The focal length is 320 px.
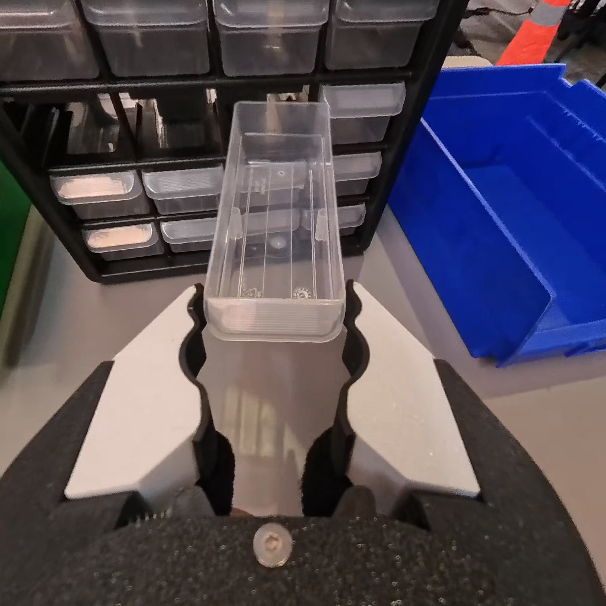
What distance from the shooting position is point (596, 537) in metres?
0.222

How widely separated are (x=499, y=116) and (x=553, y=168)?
0.286ft

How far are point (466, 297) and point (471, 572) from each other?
262mm

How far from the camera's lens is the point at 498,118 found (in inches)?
16.46

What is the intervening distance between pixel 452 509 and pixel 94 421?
76 mm

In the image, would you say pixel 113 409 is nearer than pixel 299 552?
No

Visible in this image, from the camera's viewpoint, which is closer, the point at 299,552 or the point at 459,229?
the point at 299,552

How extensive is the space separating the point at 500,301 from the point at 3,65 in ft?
1.065

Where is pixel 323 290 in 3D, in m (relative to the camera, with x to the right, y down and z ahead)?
(0.009, -0.005, 0.151)

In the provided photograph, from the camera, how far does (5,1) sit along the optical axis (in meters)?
0.136

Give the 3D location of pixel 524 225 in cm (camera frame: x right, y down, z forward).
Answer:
(24.7, -8.5, 39.2)

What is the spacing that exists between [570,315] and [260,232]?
31.5 centimetres

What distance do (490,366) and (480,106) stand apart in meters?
0.301

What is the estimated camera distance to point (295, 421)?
0.240m

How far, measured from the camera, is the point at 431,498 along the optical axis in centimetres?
6.0

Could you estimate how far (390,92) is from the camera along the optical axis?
8.58 inches

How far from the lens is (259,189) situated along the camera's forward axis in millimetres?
191

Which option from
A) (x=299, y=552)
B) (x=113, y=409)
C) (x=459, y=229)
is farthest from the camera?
(x=459, y=229)

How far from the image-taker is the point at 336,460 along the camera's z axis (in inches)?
3.16

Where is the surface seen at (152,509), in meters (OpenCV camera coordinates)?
(-0.030, 0.042, 0.060)

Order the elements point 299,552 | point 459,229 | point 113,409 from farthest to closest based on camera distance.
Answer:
point 459,229
point 113,409
point 299,552

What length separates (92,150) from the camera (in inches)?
8.66
